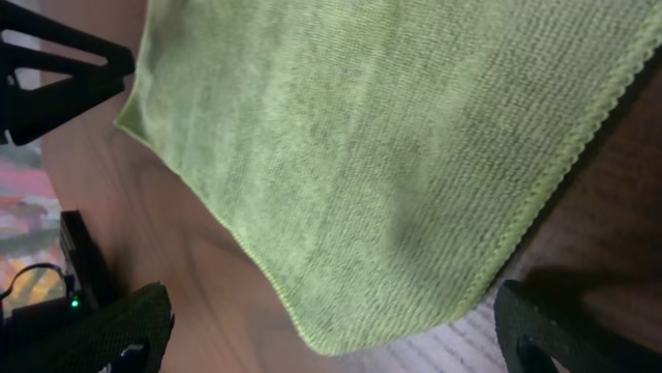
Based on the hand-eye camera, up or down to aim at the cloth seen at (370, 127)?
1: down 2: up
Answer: 2
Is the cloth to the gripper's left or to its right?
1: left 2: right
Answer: 2
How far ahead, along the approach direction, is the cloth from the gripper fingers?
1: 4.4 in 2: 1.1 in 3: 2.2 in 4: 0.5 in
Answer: 3
